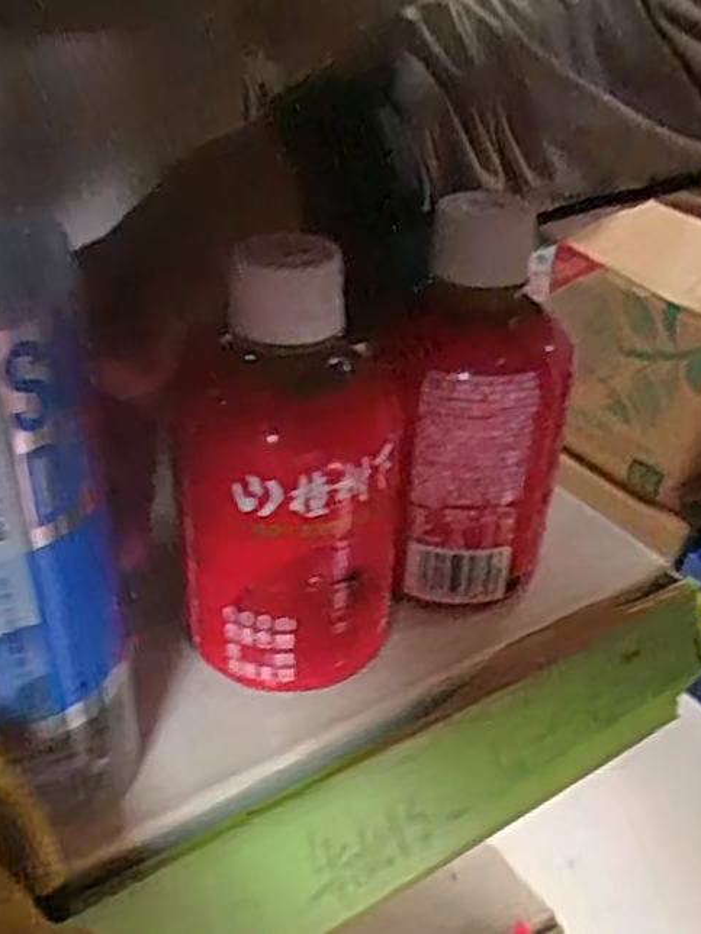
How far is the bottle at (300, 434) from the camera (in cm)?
26.6
